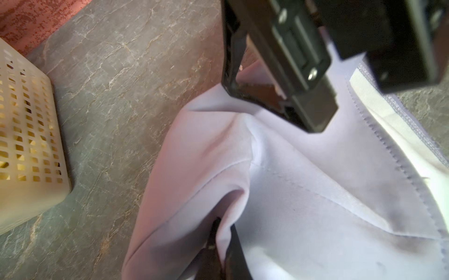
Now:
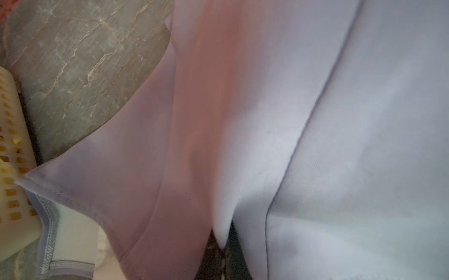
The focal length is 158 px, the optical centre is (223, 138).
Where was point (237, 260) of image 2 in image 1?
on the gripper
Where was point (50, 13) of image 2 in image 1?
[84, 36]
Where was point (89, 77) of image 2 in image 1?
[110, 84]
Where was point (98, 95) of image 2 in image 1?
[116, 97]
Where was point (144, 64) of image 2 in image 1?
[153, 76]
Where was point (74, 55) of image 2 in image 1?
[99, 67]
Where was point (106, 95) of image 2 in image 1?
[122, 97]
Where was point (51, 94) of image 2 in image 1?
[78, 95]
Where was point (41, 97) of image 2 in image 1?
[70, 97]
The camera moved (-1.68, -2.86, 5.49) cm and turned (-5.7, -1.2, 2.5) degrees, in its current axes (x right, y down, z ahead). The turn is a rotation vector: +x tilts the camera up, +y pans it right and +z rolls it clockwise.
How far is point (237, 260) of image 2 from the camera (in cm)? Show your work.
In image 1: it moves with the camera, so can't triangulate
Depth ≈ 6.5 cm
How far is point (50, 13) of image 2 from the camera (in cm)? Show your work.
In image 1: (84, 36)
Lens distortion: small, but non-square pixels can throw off triangulation
Depth ≈ 20.2 cm
